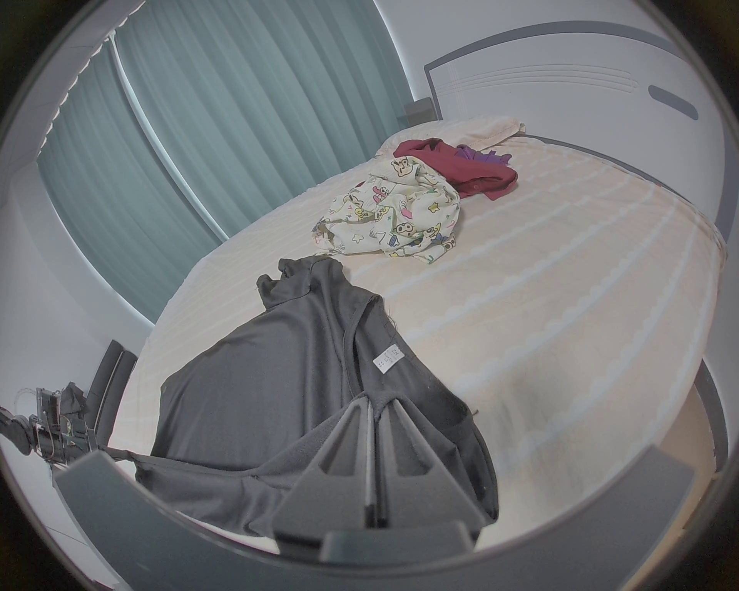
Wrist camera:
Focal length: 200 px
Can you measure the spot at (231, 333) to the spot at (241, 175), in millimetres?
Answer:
About 1386 millimetres
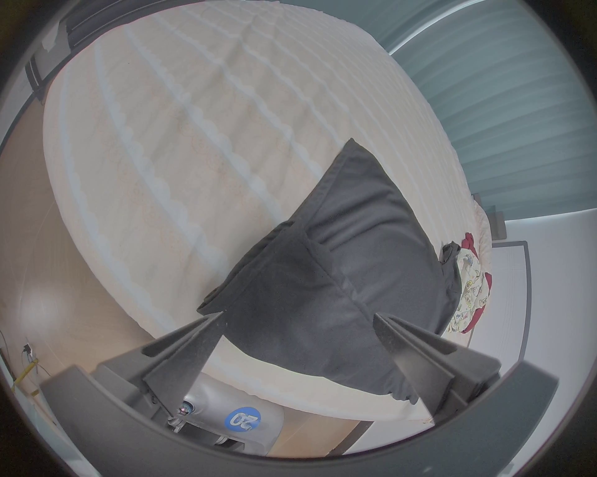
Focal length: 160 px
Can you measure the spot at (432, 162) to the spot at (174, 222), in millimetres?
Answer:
About 667 millimetres
